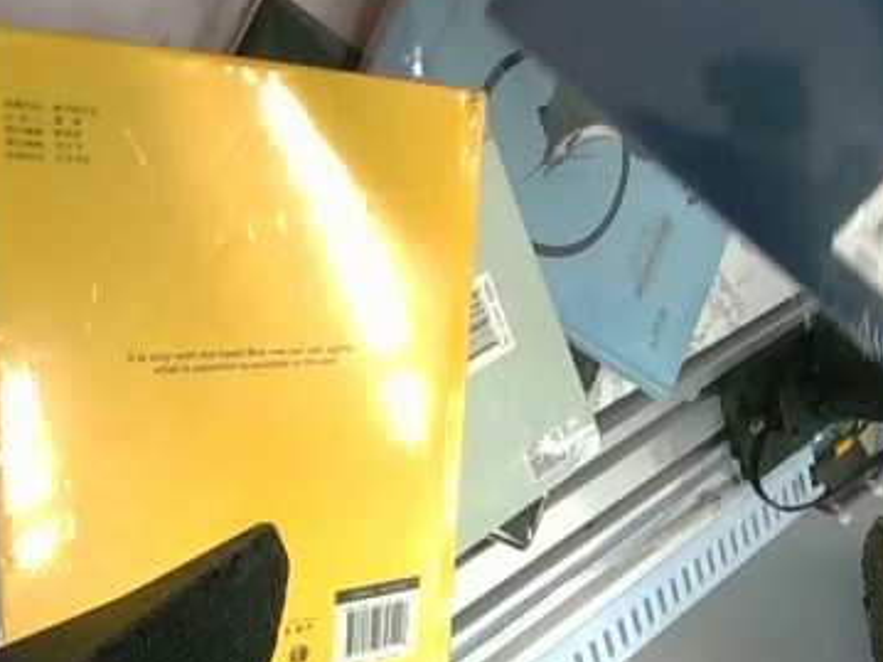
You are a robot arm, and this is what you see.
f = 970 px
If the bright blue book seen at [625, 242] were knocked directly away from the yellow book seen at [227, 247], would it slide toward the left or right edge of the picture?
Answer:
right
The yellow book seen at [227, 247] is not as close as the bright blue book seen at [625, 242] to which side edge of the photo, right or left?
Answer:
right
